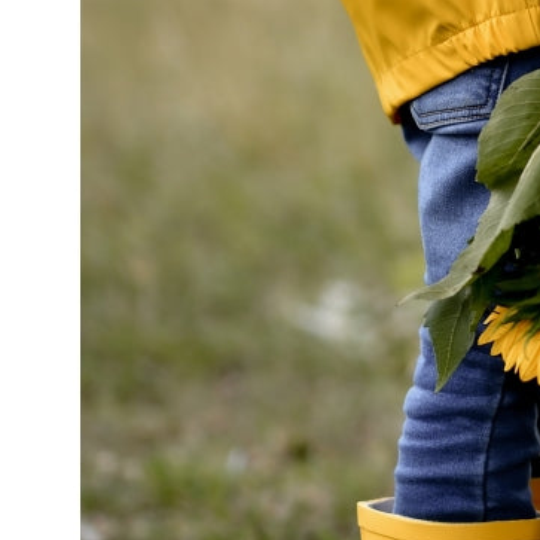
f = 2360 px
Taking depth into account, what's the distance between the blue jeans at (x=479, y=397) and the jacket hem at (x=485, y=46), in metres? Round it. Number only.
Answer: 0.18
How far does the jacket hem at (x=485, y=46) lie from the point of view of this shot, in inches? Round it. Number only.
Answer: 47
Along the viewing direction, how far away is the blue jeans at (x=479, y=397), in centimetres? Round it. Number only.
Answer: 123
